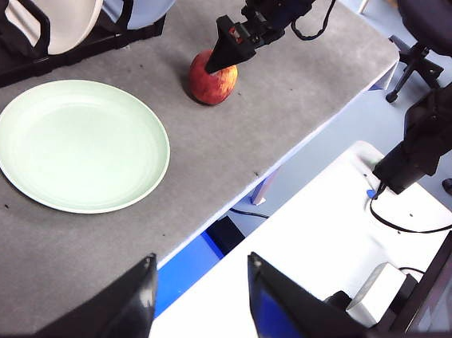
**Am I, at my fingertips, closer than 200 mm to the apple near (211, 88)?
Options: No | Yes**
No

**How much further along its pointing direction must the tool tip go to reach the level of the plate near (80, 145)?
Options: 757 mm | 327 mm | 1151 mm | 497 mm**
327 mm

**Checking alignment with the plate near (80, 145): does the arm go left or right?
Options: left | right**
left

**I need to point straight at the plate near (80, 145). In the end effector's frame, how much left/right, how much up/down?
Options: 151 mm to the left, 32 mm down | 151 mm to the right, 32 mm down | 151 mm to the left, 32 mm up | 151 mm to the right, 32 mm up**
151 mm to the left, 32 mm down

